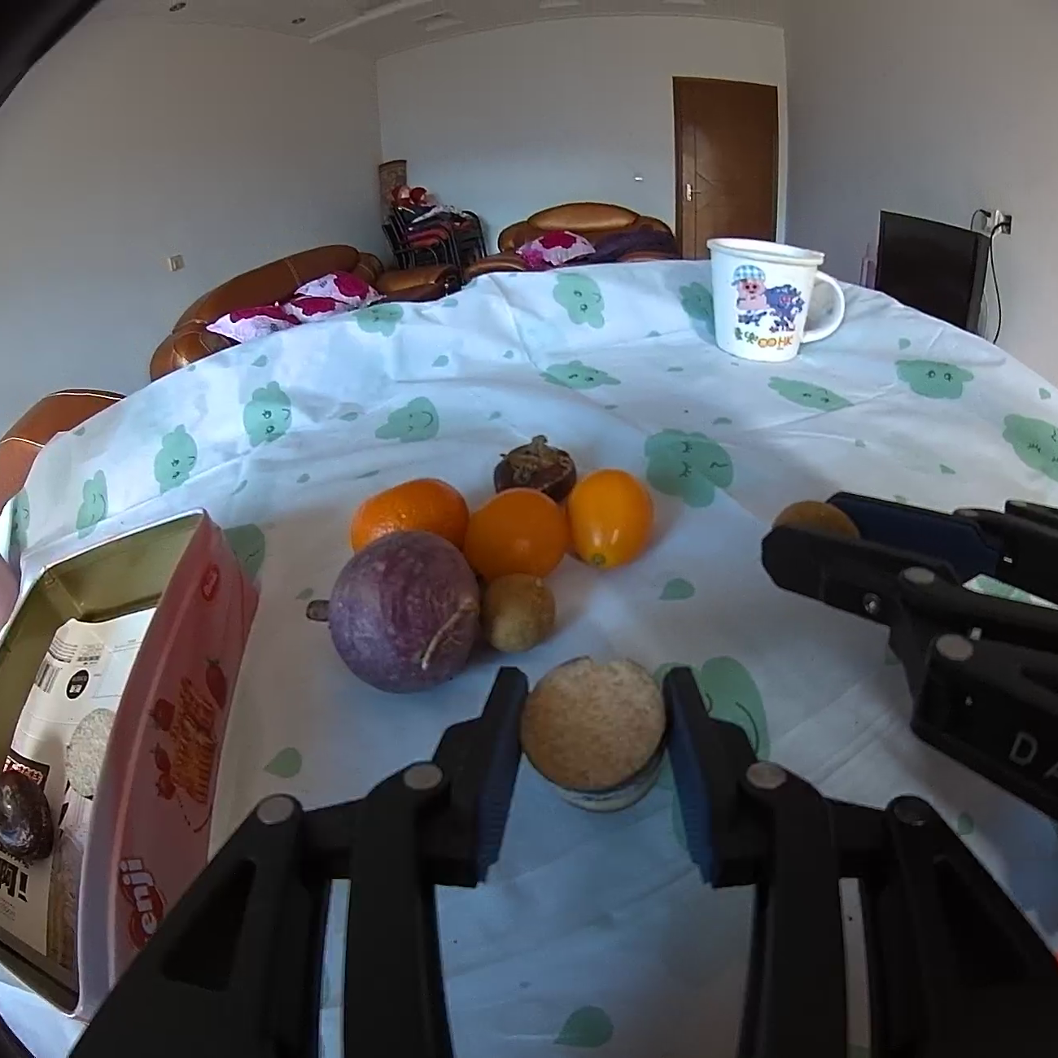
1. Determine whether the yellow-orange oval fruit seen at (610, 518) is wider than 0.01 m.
yes
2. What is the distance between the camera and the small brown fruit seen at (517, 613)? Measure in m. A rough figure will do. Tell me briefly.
Somewhere near 0.15 m.
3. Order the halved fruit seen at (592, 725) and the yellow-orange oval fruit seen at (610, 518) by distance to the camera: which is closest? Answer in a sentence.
It looks like the halved fruit is nearer.
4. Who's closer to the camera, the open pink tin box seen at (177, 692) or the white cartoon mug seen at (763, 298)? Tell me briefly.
the open pink tin box
